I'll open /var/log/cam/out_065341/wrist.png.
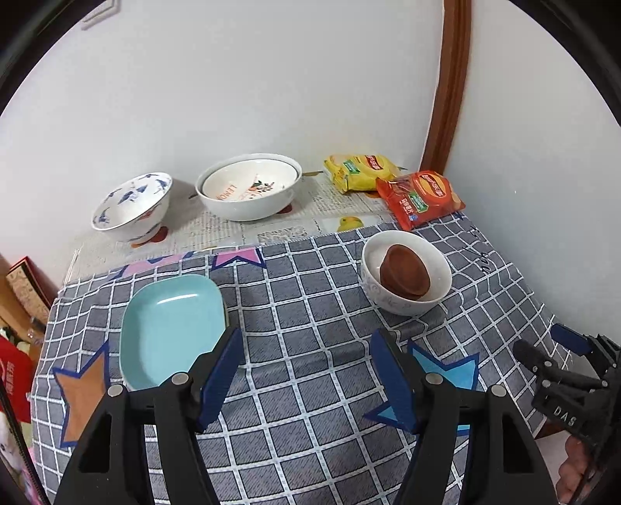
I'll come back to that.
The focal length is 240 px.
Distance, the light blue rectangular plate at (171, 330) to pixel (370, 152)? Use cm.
59.9 centimeters
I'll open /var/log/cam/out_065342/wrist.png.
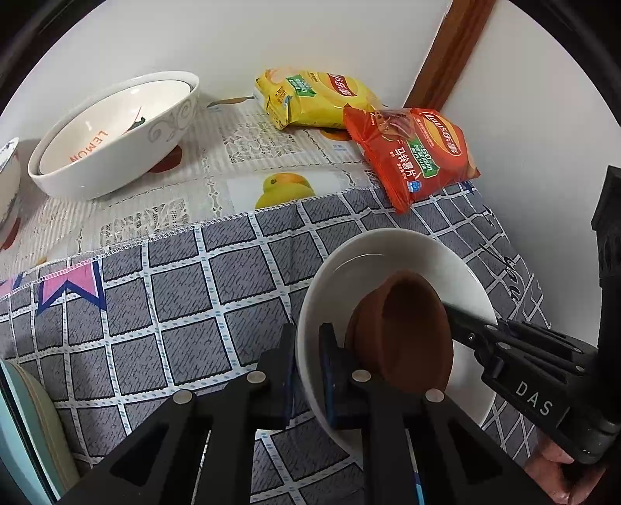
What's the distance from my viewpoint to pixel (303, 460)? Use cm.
10.7 centimeters
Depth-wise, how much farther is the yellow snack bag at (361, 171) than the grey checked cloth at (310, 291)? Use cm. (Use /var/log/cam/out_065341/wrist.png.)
14.2 centimeters
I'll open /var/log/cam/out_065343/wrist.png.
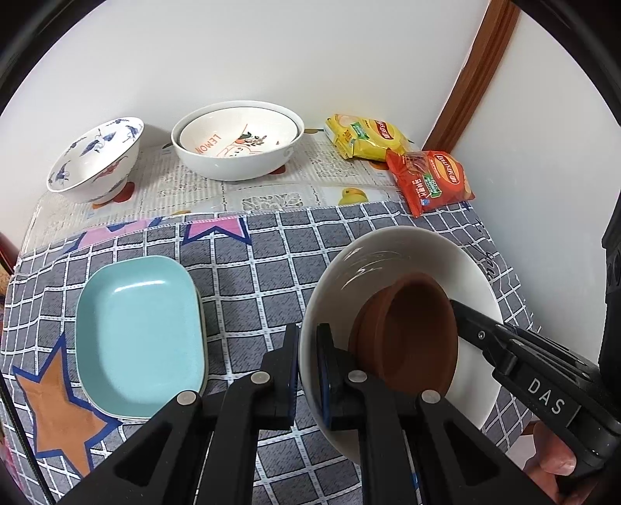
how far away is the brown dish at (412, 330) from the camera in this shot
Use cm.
12.8 centimeters
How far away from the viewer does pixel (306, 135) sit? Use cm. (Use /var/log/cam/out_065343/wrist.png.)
41.8 centimeters
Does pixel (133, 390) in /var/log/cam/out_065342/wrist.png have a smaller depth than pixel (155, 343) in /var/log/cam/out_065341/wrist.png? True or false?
true
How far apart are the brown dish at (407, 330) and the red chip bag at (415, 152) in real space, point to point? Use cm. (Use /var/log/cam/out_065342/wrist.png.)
16.8 centimeters
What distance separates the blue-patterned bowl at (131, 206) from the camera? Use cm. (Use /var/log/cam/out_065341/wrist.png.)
40.0 centimeters
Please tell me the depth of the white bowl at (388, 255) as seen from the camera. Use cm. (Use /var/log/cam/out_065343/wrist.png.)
12.6 centimeters
